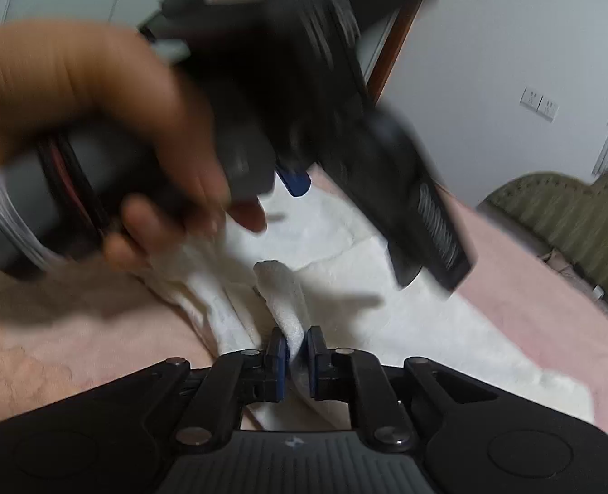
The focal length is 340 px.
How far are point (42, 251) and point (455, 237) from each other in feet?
0.536

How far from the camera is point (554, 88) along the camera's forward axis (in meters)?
1.106

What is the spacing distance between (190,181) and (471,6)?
1.904 meters

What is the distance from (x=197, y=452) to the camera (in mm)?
53

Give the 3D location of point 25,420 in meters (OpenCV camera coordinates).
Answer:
(-0.060, 0.037, 0.047)

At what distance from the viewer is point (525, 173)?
4.147 ft

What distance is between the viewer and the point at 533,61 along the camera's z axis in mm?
1141

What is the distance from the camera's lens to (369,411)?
0.066 metres

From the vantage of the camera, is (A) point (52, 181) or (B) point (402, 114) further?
(B) point (402, 114)

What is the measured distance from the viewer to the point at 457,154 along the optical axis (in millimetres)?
1463

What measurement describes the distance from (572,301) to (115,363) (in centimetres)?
72.4

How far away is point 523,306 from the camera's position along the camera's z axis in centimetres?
36.2

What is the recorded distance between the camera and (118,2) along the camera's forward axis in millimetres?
610

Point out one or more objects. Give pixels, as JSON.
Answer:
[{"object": "white pants", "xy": [284, 298]}]

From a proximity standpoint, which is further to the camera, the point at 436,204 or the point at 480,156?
the point at 480,156

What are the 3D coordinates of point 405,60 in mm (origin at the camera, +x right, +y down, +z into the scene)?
(544, -995, 1549)

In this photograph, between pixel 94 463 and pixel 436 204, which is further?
pixel 436 204

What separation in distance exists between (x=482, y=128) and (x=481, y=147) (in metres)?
0.094
